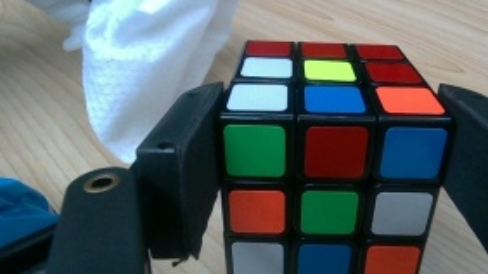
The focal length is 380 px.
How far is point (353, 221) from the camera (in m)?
0.089
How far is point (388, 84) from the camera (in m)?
0.091
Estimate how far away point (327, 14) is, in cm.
28.2
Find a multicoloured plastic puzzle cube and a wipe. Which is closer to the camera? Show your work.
Multicoloured plastic puzzle cube: pixel (336, 120), depth ≈ 7.7 cm
Wipe: pixel (151, 30), depth ≈ 16.2 cm
Depths: 7.7 < 16.2
Closer: multicoloured plastic puzzle cube
